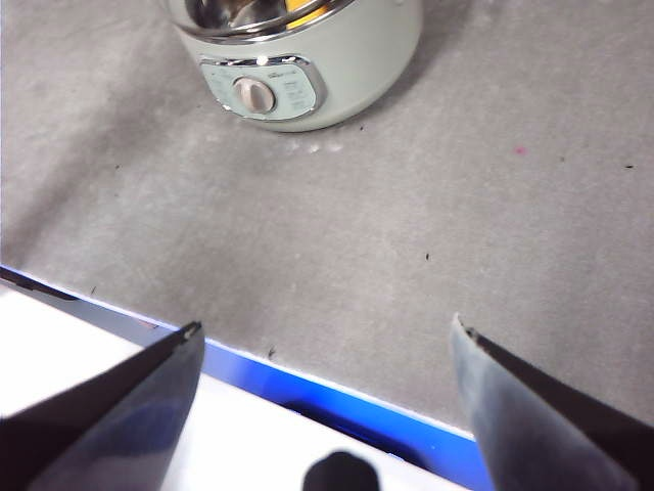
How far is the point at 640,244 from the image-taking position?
0.360 meters

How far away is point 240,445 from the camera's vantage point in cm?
37.6

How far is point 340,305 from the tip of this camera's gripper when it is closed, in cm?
27.4

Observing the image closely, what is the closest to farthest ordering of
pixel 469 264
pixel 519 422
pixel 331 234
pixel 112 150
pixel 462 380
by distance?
pixel 519 422 < pixel 462 380 < pixel 469 264 < pixel 331 234 < pixel 112 150

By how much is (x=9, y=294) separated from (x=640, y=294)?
609mm

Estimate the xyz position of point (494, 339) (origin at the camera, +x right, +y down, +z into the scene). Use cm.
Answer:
(12.4, 7.4, 36.0)

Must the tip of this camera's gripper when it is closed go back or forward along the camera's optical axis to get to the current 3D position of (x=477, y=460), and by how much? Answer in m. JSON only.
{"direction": "forward", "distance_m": 0.196}

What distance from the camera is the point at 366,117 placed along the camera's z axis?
0.487 meters

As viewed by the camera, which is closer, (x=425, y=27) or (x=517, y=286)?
(x=517, y=286)

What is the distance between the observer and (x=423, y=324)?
1.246ft

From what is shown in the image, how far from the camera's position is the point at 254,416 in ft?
1.258

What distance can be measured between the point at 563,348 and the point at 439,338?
0.090 m

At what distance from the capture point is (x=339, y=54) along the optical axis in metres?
0.398

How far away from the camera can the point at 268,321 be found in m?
0.418

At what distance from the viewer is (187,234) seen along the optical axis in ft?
1.586

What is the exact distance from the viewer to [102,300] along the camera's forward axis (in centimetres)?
47.6

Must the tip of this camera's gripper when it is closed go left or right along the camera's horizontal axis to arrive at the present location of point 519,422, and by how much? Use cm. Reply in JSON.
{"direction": "right", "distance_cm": 3.8}

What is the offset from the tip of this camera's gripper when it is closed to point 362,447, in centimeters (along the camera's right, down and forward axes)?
(2.1, 12.9, 21.7)

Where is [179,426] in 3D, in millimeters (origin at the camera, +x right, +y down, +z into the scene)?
(-37, 43, 109)

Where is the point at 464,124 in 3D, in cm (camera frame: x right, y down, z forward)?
(12.6, -11.7, 45.1)

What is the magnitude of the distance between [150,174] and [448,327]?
14.76 inches

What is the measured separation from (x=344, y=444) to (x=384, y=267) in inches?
5.85

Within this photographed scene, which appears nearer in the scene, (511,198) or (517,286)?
(517,286)

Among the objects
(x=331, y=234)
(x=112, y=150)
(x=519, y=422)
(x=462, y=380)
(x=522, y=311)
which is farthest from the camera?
(x=112, y=150)

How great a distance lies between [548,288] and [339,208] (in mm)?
197

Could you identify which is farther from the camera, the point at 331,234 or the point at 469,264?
the point at 331,234

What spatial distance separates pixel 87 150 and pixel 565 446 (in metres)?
0.626
